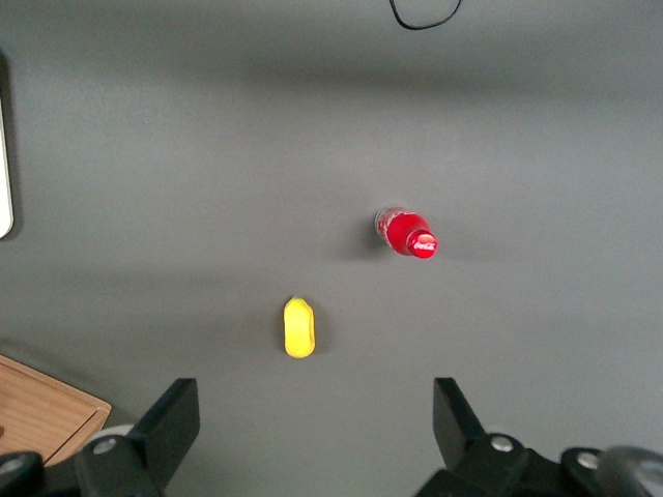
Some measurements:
> What's the depth to point <198, 250> (cm)? Answer in a sentence.
It's about 59.0 centimeters away.
> Depth to point <489, 178>, please. [cm] Tell me briefly.
Roughly 59.2 centimeters.
> Distance from camera to point <478, 145>: does it exceed 30 centimeters? Return a boolean.
True
> Give me the range from the camera to point <357, 312>. [cm] Tell me briefly.
Close to 61.9 centimeters.
> how far point <489, 178> from point <198, 250>
[cm] Tell me briefly.
Approximately 43.1 centimeters.
> dist point <478, 145> to point <140, 92> (cm)? Tell me briefly.
Just about 46.7 centimeters.
